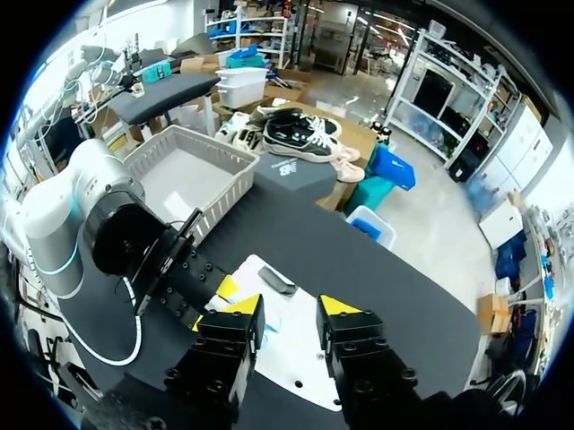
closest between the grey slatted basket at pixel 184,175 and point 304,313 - Point 304,313.
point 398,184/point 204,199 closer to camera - Point 204,199.
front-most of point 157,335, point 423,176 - Point 157,335.
